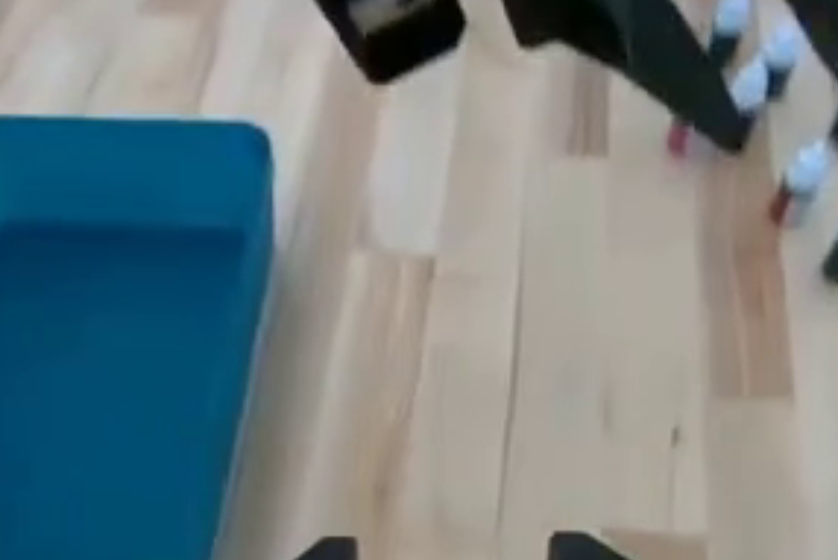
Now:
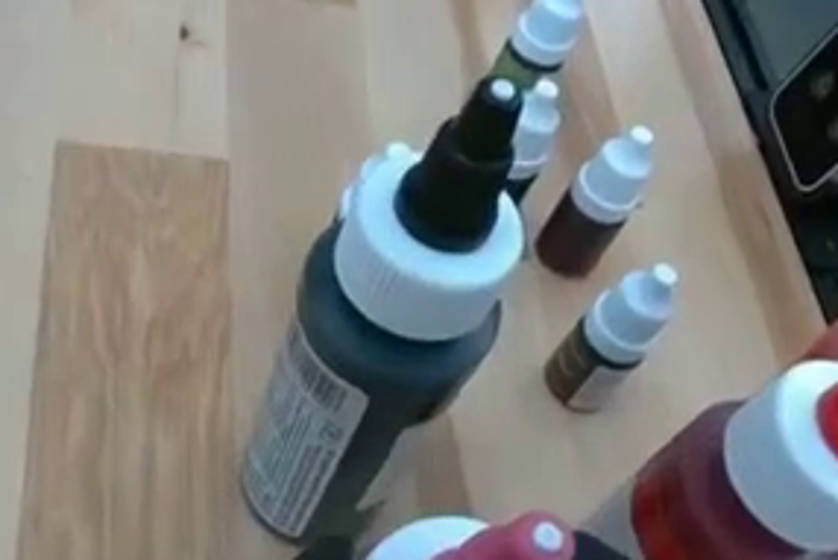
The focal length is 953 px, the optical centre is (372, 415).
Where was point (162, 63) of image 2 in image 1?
[661, 461]
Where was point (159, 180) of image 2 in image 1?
[660, 554]
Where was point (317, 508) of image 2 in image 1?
out of view
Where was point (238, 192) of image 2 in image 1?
out of view
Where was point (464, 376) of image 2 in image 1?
out of view
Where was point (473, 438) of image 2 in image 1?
out of view
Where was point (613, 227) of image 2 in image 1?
out of view
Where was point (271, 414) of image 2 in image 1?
out of view
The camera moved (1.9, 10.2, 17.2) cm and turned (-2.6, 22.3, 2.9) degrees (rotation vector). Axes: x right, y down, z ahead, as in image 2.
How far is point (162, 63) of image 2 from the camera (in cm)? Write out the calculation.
Match in image 1: (661, 461)
Lens distortion: small
Corrected for the turn = (661, 461) rotated by (2.6, -22.3, -2.9) degrees = (282, 411)
Disparity in y = 411 − 63 = 348 px
Pixels from centre = 411 − 415 = -4 px
Depth = (focal length × move down − pixels from centre × move ahead) ÷ disparity = (953 × 10.2 − (-4) × 17.2) ÷ 348 = (9720.6 − (-68.8)) ÷ 348 = 9789.4 ÷ 348 = 28.1 cm
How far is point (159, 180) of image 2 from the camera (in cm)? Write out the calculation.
Match in image 1: (660, 554)
Lens distortion: small
Corrected for the turn = (660, 554) rotated by (2.6, -22.3, -2.9) degrees = (285, 500)
Disparity in y = 500 − 180 = 320 px
Pixels from centre = 500 − 415 = 85 px
Depth = (focal length × move down − pixels from centre × move ahead) ÷ disparity = (953 × 10.2 − 85 × 17.2) ÷ 320 = (9720.6 − 1462) ÷ 320 = 8258.6 ÷ 320 = 25.8 cm
